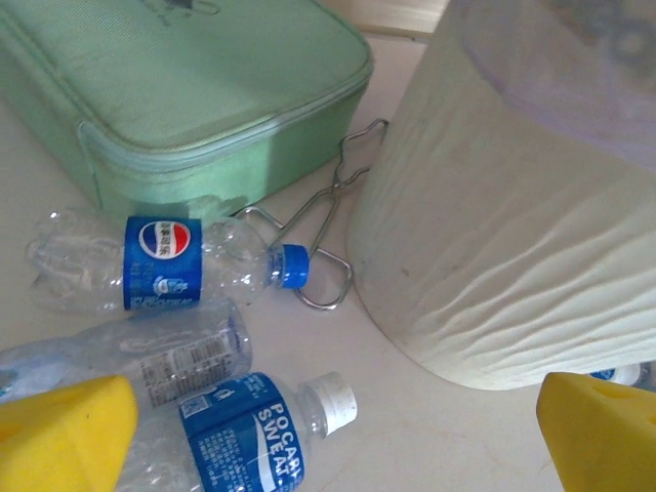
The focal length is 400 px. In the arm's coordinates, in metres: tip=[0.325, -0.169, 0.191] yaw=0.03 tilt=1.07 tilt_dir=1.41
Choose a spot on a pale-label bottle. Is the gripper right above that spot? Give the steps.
Pale-label bottle: at (154, 354)
Going straight down, the gripper lands at: (258, 452)
Error right in the picture ≈ -0.055 m
Error up in the picture ≈ 0.043 m
Picture right, in the arm's axes = (cos(yaw), sin(yaw)) = (cos(0.03), sin(0.03)) = (1.000, 0.030)
Picture up, in the arm's axes = (-sin(yaw), cos(yaw)) = (-0.030, 1.000)
Move = error right × picture right + error up × picture up = -0.055 × (1.000, 0.030) + 0.043 × (-0.030, 1.000) = (-0.056, 0.041) m
Goal = tip + move = (0.325, -0.169) + (-0.056, 0.041) = (0.269, -0.128) m
Distance to move = √((-0.056)² + 0.041²) = 0.069 m
Lined up (within 0.02 m)? 0.069 ≥ 0.02, so no
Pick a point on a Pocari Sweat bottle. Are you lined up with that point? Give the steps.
Pocari Sweat bottle: at (246, 436)
Going straight down, the gripper lands at: (258, 452)
Error right in the picture ≈ -0.007 m
Error up in the picture ≈ 0.006 m
Picture right, in the arm's axes = (cos(yaw), sin(yaw)) = (cos(0.03), sin(0.03)) = (1.000, 0.030)
Picture up, in the arm's axes = (-sin(yaw), cos(yaw)) = (-0.030, 1.000)
Move = error right × picture right + error up × picture up = -0.007 × (1.000, 0.030) + 0.006 × (-0.030, 1.000) = (-0.007, 0.006) m
Goal = tip + move = (0.325, -0.169) + (-0.007, 0.006) = (0.318, -0.163) m
Distance to move = √((-0.007)² + 0.006²) = 0.009 m
Lined up (within 0.02 m)? 0.009 < 0.02, so yes
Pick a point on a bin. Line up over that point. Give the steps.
Bin: at (513, 226)
Going straight down, the gripper lands at: (258, 452)
Error right in the picture ≈ 0.084 m
Error up in the picture ≈ 0.078 m
Picture right, in the arm's axes = (cos(yaw), sin(yaw)) = (cos(0.03), sin(0.03)) = (1.000, 0.030)
Picture up, in the arm's axes = (-sin(yaw), cos(yaw)) = (-0.030, 1.000)
Move = error right × picture right + error up × picture up = 0.084 × (1.000, 0.030) + 0.078 × (-0.030, 1.000) = (0.082, 0.081) m
Goal = tip + move = (0.325, -0.169) + (0.082, 0.081) = (0.407, -0.088) m
Distance to move = √(0.082² + 0.081²) = 0.115 m
Lined up before moving (within 0.02 m)? 0.115 ≥ 0.02, so no
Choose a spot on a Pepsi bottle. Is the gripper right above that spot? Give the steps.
Pepsi bottle: at (164, 261)
Going straight down, the gripper lands at: (258, 452)
Error right in the picture ≈ -0.060 m
Error up in the picture ≈ 0.093 m
Picture right, in the arm's axes = (cos(yaw), sin(yaw)) = (cos(0.03), sin(0.03)) = (1.000, 0.030)
Picture up, in the arm's axes = (-sin(yaw), cos(yaw)) = (-0.030, 1.000)
Move = error right × picture right + error up × picture up = -0.060 × (1.000, 0.030) + 0.093 × (-0.030, 1.000) = (-0.063, 0.091) m
Goal = tip + move = (0.325, -0.169) + (-0.063, 0.091) = (0.262, -0.078) m
Distance to move = √((-0.063)² + 0.091²) = 0.111 m
Lined up (within 0.02 m)? 0.111 ≥ 0.02, so no
